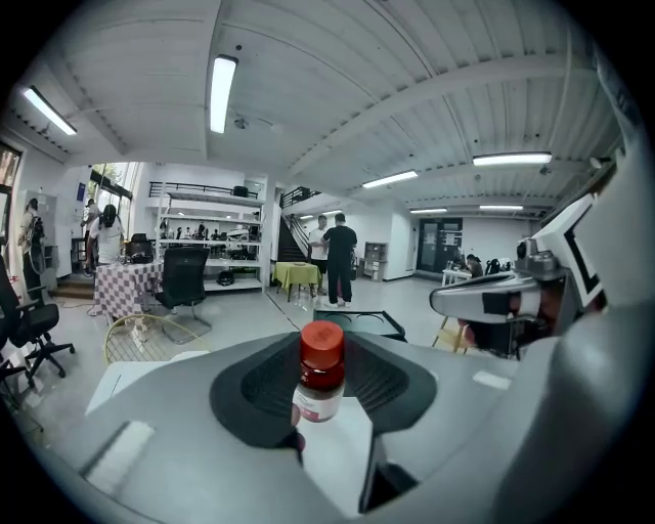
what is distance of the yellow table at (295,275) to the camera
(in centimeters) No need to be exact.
270
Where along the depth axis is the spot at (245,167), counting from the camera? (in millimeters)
2952
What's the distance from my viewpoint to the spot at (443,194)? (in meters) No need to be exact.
3.82
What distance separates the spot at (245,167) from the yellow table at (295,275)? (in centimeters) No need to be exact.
269
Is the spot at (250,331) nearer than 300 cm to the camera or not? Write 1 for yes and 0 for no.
1
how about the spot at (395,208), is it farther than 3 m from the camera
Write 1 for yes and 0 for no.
1
